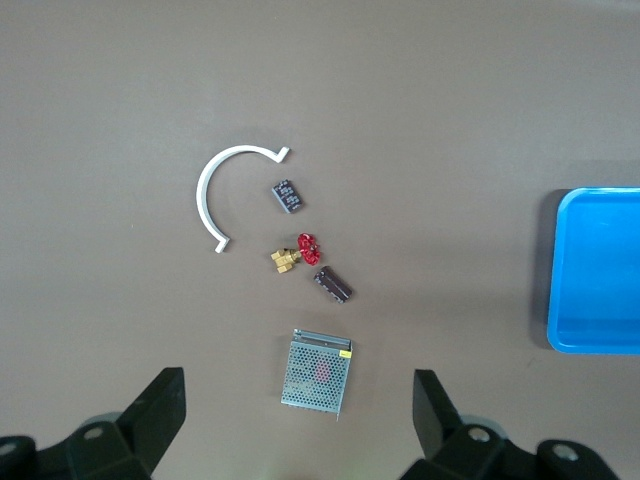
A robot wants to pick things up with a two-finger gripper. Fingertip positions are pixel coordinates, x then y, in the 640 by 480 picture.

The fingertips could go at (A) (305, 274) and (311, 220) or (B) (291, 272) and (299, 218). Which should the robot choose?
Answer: A

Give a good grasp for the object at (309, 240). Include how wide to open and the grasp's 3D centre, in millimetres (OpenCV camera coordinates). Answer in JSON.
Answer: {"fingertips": [[296, 252], [321, 242]], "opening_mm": 44, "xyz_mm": [-23, 5, 619]}

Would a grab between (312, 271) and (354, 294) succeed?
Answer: Yes

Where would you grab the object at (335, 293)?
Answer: [[324, 293], [342, 273]]

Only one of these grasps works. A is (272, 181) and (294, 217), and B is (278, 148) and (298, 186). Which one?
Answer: A

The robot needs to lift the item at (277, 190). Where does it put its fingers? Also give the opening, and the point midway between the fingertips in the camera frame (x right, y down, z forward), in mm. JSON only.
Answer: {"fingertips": [[276, 204], [300, 187]], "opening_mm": 48, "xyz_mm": [-56, -77, 620]}

